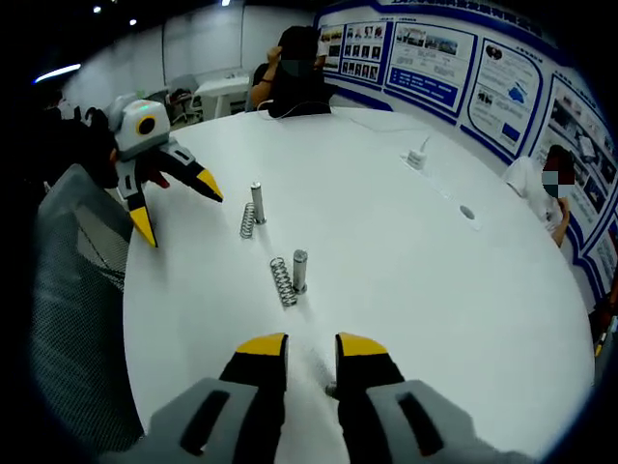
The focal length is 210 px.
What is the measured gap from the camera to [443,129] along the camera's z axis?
1635 mm

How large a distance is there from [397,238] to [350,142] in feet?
1.034

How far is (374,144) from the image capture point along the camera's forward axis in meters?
0.478

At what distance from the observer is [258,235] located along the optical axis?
0.805 ft

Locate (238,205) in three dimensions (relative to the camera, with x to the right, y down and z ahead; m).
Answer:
(-0.108, -0.049, 0.279)

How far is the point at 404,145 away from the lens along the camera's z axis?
1.677 feet

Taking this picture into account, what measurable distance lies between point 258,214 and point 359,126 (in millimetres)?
518

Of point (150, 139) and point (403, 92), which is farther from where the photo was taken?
point (403, 92)

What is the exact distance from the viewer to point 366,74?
2.211 meters

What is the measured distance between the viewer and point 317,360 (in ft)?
0.519

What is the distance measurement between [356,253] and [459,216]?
0.251 meters

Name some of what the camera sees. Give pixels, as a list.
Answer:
- mesh chair (72, 291)

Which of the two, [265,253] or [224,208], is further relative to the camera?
[224,208]

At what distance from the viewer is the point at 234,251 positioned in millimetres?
226

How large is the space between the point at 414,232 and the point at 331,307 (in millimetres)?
172

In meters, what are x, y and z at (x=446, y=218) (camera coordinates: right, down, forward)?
(0.238, -0.036, 0.305)

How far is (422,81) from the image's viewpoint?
153.7 centimetres
